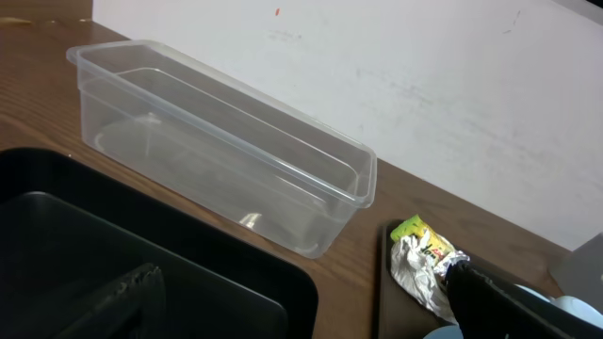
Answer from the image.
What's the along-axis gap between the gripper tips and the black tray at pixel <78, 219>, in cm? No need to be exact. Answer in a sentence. The along-axis distance from the fingertips to the black tray at pixel <78, 219> works out to 14 centimeters.
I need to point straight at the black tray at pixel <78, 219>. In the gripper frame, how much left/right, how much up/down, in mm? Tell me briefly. Go 186 millimeters to the left and 75 millimeters down.
